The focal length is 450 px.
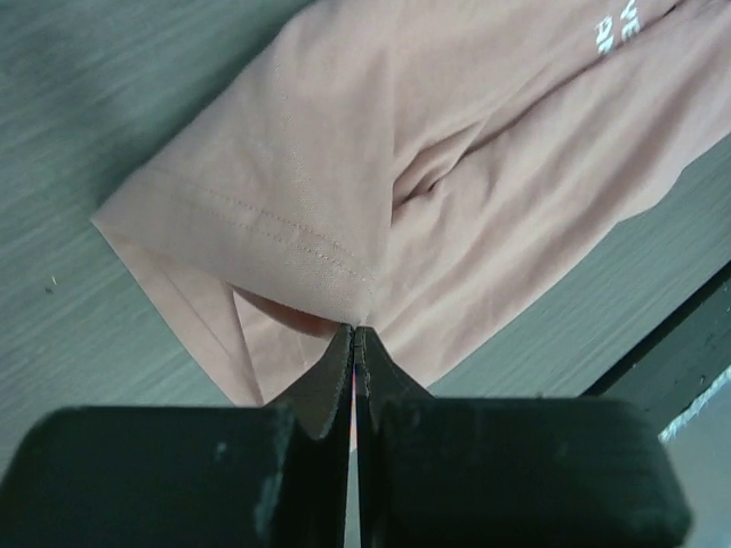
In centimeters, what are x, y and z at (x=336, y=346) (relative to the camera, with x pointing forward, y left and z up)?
(12.0, 0.8, -1.9)

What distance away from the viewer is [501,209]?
0.250m

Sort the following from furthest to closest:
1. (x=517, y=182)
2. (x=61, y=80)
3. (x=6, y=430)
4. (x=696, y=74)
(x=696, y=74) → (x=517, y=182) → (x=6, y=430) → (x=61, y=80)

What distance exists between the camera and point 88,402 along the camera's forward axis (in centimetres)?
20.0

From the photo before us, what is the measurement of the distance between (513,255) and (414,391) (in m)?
0.202

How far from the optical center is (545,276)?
11.04 inches

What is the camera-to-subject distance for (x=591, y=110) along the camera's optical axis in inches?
10.34

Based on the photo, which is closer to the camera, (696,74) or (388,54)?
(388,54)

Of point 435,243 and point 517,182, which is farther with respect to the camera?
point 517,182

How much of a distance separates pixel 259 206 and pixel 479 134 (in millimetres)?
128

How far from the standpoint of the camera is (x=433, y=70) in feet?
0.685

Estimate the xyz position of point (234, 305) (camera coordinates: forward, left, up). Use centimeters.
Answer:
(21.4, 6.3, -1.4)

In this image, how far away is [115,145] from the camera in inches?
6.90

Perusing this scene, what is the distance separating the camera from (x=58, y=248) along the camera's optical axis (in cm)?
17.7

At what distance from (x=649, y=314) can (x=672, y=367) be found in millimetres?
78

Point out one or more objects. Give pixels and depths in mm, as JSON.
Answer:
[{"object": "salmon-pink t-shirt", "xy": [457, 148], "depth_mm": 220}]

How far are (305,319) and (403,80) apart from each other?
118 millimetres

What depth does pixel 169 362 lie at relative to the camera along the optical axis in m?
0.211
